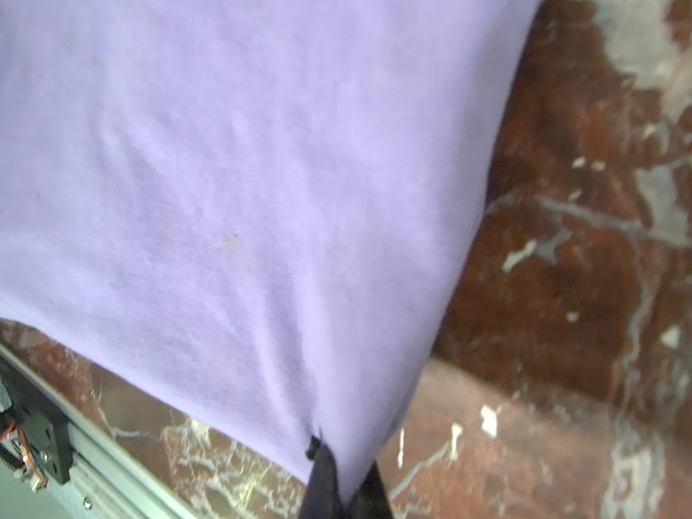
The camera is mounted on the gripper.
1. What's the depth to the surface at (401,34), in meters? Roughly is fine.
Somewhere near 0.09 m.
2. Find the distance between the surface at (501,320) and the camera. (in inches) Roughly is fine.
4 in from the camera.
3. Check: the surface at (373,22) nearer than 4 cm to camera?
no
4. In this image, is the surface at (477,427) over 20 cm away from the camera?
no
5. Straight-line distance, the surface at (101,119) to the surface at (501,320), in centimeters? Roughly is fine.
Close to 14 cm.
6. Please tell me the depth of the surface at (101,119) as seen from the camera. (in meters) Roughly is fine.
The camera is 0.12 m from the surface at (101,119).
